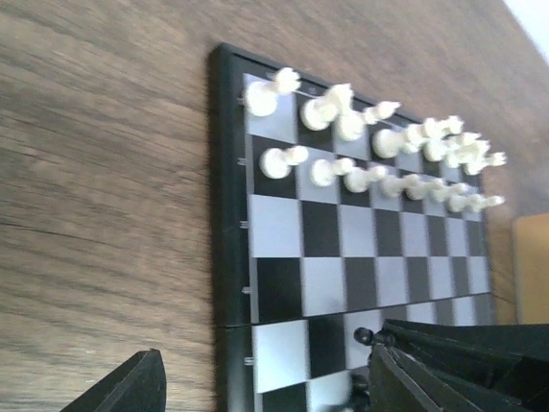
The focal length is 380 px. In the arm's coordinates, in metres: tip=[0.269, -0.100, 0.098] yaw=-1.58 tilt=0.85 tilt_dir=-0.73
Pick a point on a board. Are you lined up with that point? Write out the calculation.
Board: at (316, 263)
Spot straight below the gripper: (145, 340)
Error right in the picture ≈ 0.089 m
Error up in the picture ≈ 0.037 m
Picture right, in the arm's axes = (cos(yaw), sin(yaw)) = (cos(-1.58), sin(-1.58)) = (-0.009, -1.000)
Picture up, in the arm's axes = (-sin(yaw), cos(yaw)) = (1.000, -0.009)
Move = error right * picture right + error up * picture up = 0.089 * (-0.009, -1.000) + 0.037 * (1.000, -0.009) = (0.036, -0.089) m
Goal = tip + move = (0.269, -0.100) + (0.036, -0.089) = (0.305, -0.189) m
Distance to move = sqrt(0.036^2 + (-0.089)^2) = 0.096 m
Lined up (within 0.02 m)? 0.096 >= 0.02, so no
